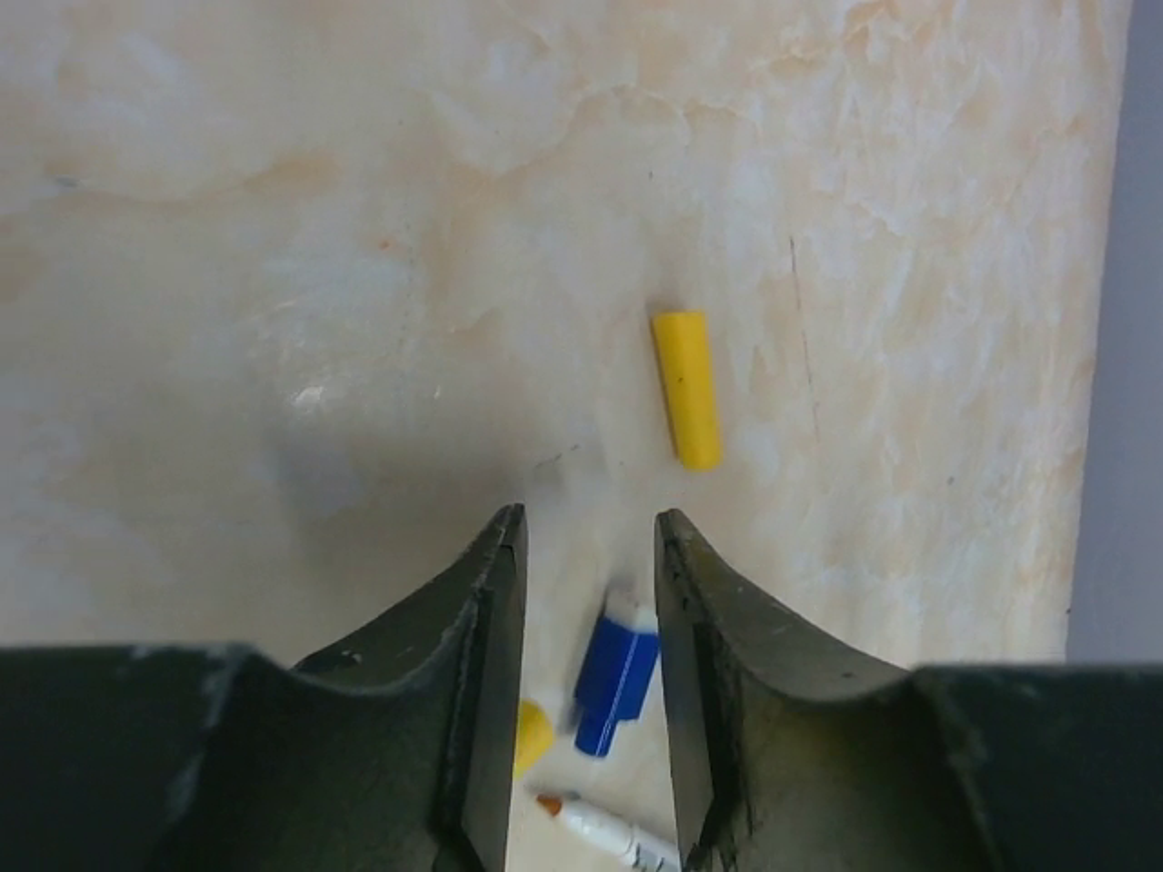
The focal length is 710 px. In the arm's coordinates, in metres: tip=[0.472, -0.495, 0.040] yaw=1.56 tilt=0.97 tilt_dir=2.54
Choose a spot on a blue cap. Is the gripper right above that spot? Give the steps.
Blue cap: at (620, 662)
Spot straight below the gripper: (546, 513)
Offset right in the image ≈ 0.015 m
Offset up in the image ≈ -0.037 m
Image right, in the arm's axes = (cos(yaw), sin(yaw)) = (cos(1.56), sin(1.56)) = (0.011, 1.000)
Image up, in the arm's axes = (-sin(yaw), cos(yaw)) = (-1.000, 0.011)
Move = offset right × image right + offset up × image up = 0.015 × (0.011, 1.000) + (-0.037) × (-1.000, 0.011) = (0.037, 0.015) m
Goal = tip + move = (0.472, -0.495) + (0.037, 0.015) = (0.509, -0.480) m
Distance to move = √(0.037² + 0.015²) = 0.040 m
Lined up (within 0.02 m)? 0.040 ≥ 0.02, so no
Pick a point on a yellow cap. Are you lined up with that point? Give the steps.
Yellow cap: at (680, 331)
Spot straight below the gripper: (546, 513)
Offset right in the image ≈ 0.032 m
Offset up in the image ≈ 0.041 m
Image right, in the arm's axes = (cos(yaw), sin(yaw)) = (cos(1.56), sin(1.56)) = (0.011, 1.000)
Image up, in the arm's axes = (-sin(yaw), cos(yaw)) = (-1.000, 0.011)
Move = offset right × image right + offset up × image up = 0.032 × (0.011, 1.000) + 0.041 × (-1.000, 0.011) = (-0.041, 0.032) m
Goal = tip + move = (0.472, -0.495) + (-0.041, 0.032) = (0.431, -0.463) m
Distance to move = √((-0.041)² + 0.032²) = 0.052 m
Lined up (within 0.02 m)? 0.052 ≥ 0.02, so no
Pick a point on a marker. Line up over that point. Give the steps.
Marker: at (624, 840)
Spot straight below the gripper: (546, 513)
Offset right in the image ≈ 0.024 m
Offset up in the image ≈ -0.093 m
Image right, in the arm's axes = (cos(yaw), sin(yaw)) = (cos(1.56), sin(1.56)) = (0.011, 1.000)
Image up, in the arm's axes = (-sin(yaw), cos(yaw)) = (-1.000, 0.011)
Move = offset right × image right + offset up × image up = 0.024 × (0.011, 1.000) + (-0.093) × (-1.000, 0.011) = (0.093, 0.023) m
Goal = tip + move = (0.472, -0.495) + (0.093, 0.023) = (0.565, -0.472) m
Distance to move = √(0.093² + 0.023²) = 0.096 m
Lined up before moving (within 0.02 m)? 0.096 ≥ 0.02, so no
